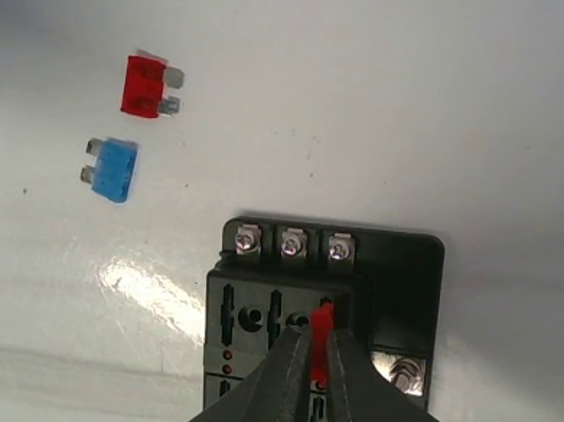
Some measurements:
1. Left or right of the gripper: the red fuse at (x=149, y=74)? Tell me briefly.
Left for the red fuse at (x=149, y=74).
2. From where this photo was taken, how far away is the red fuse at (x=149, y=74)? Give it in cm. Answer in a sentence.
It's about 18.4 cm away.
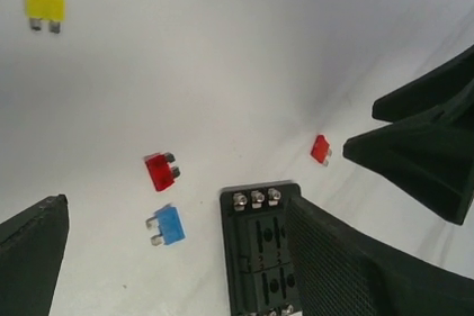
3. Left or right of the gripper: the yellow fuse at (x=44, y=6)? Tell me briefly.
Left for the yellow fuse at (x=44, y=6).
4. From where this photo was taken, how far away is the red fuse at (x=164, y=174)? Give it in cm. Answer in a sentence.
It's about 24.8 cm away.
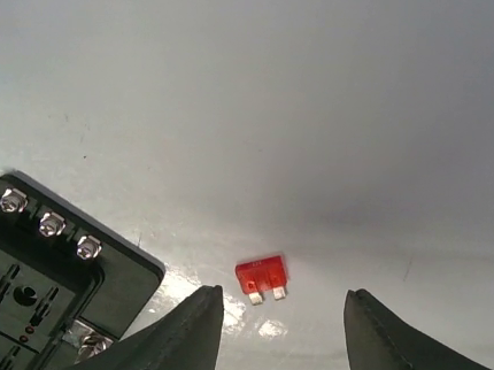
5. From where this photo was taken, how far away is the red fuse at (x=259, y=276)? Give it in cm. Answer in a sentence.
It's about 18.3 cm away.
